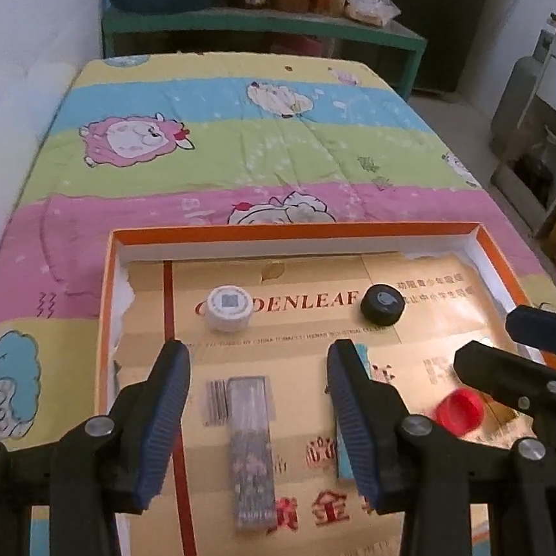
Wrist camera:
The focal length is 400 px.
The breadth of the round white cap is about 0.029m.
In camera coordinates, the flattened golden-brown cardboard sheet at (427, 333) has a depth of 0.257m.
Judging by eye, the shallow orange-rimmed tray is 0.280m from the camera.
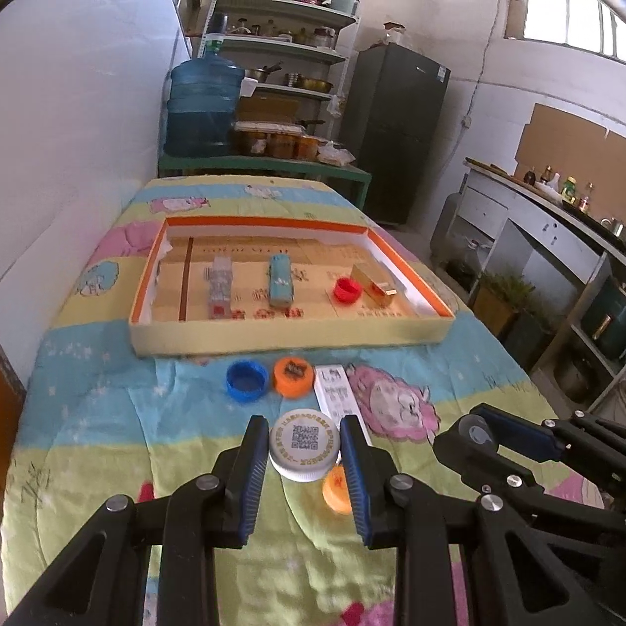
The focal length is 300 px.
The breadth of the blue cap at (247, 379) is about 0.030m.
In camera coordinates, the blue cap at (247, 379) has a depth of 0.218m.
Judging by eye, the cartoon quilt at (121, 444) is 0.159m from the camera.
